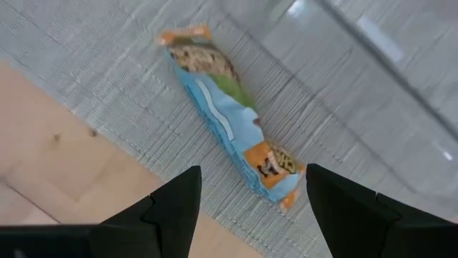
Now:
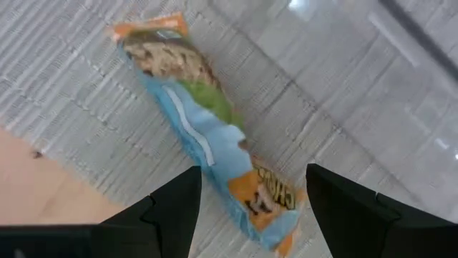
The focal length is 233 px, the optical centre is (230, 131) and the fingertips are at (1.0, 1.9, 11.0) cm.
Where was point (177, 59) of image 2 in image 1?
[208, 58]
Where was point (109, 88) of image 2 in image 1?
[150, 81]
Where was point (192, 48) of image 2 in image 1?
[217, 50]
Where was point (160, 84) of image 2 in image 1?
[193, 77]
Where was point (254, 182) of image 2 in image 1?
[265, 150]
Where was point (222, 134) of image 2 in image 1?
[241, 115]
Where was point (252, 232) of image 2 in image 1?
[263, 191]
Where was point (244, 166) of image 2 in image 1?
[257, 138]
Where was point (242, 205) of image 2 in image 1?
[255, 170]
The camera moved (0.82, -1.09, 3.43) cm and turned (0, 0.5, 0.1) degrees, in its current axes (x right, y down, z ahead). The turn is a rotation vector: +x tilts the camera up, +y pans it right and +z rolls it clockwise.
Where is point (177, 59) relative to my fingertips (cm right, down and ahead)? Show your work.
In image 1: (208, 58)
Lens distortion: small
Without the rotation = (208, 58) rotated by (0, -0.5, -0.1) degrees = (206, 58)
Disparity in x = 206 - 177 = 29 px
Pixels from centre = 206 - 230 = -24 px
Depth = (focal length * move right - pixels from centre * move ahead) / disparity = (233 * 0.82 - (-24) * 3.43) / 29 = (191.06 - (-82.32)) / 29 = 273.38 / 29 = 9.4 cm
Right of the camera = (x - centre x) * depth / focal length = (177 - 230) * 9.4 / 233 = -2.1 cm
Down from the camera = (y - centre y) * depth / focal length = (59 - 131) * 9.4 / 233 = -2.9 cm
Offset = (right, down, depth) - fingertips = (-2.1, -2.9, 9.4) - (1.0, 1.9, 11.0) = (-3.1, -4.8, -1.6) cm
Between the fingers? no
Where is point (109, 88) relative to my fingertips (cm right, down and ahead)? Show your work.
In image 1: (150, 81)
Lens distortion: small
Without the rotation = (150, 81) rotated by (0, -0.5, -0.1) degrees = (148, 81)
Disparity in x = 148 - 109 = 39 px
Pixels from centre = 148 - 230 = -82 px
Depth = (focal length * move right - pixels from centre * move ahead) / disparity = (233 * 0.82 - (-82) * 3.43) / 39 = (191.06 - (-281.26)) / 39 = 472.32 / 39 = 12.1 cm
Right of the camera = (x - centre x) * depth / focal length = (109 - 230) * 12.1 / 233 = -6.3 cm
Down from the camera = (y - centre y) * depth / focal length = (88 - 131) * 12.1 / 233 = -2.2 cm
Offset = (right, down, depth) - fingertips = (-6.3, -2.2, 12.1) - (1.0, 1.9, 11.0) = (-7.3, -4.1, 1.1) cm
Between the fingers? no
